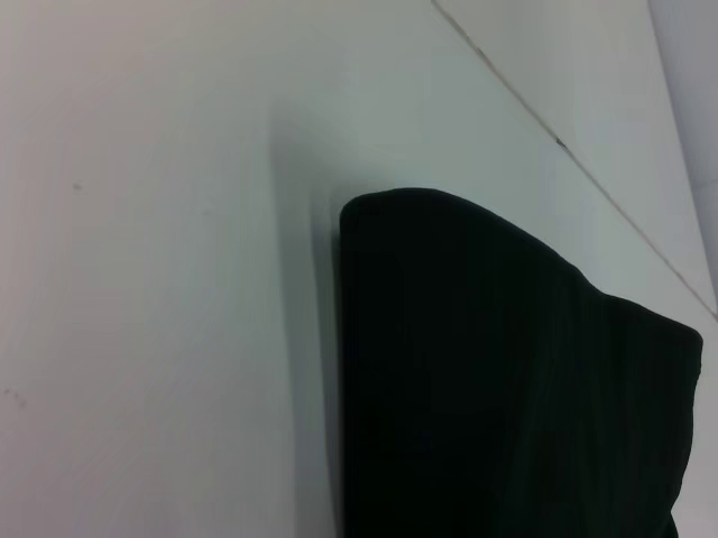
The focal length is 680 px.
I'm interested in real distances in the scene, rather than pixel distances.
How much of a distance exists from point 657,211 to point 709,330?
0.488ft

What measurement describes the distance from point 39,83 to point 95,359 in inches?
2.37

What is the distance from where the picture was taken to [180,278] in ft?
0.537

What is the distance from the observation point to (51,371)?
133 millimetres

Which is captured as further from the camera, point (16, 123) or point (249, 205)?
point (249, 205)

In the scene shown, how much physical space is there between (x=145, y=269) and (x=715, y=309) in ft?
2.365

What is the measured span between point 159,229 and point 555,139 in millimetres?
331

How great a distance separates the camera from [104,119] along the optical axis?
0.519 feet

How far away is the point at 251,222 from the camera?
0.189 metres

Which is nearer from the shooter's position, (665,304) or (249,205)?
(249,205)

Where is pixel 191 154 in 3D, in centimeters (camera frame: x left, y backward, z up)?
(4.1, -17.7, 3.1)

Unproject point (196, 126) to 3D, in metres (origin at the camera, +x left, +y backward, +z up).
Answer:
(0.041, -0.181, 0.039)

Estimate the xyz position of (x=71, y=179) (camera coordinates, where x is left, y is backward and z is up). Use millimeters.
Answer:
(60, -147, 20)

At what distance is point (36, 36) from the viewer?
149mm

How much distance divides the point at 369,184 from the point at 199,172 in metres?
0.080

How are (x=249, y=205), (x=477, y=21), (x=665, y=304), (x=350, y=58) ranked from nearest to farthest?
(x=249, y=205) → (x=350, y=58) → (x=477, y=21) → (x=665, y=304)

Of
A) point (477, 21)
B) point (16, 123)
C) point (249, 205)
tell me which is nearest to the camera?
point (16, 123)

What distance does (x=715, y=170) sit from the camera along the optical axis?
0.782 m

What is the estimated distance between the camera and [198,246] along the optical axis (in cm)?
17.1

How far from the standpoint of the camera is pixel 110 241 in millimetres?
151

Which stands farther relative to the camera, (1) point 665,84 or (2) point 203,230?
(1) point 665,84

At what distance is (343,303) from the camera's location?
0.694ft

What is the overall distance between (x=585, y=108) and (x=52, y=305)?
45.5 centimetres
